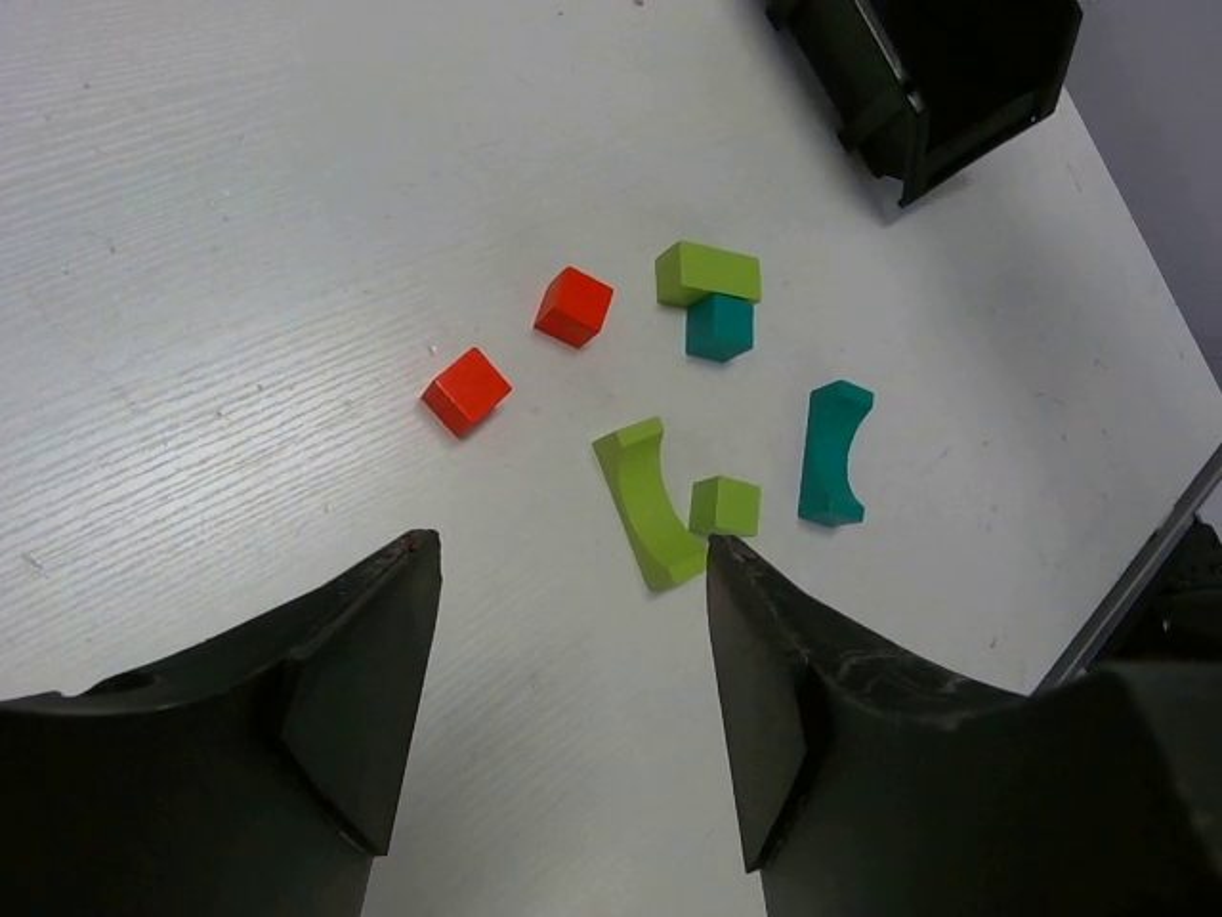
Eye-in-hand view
> Which of the lime arch near (650, 501) or the teal cube near (720, 331) would a wiper moving downward from the image's top border reach sooner?
The teal cube
> Which side of the black bin near (936, 79) do I nudge, left or right, so it ends up closer to the middle of the image?
Right
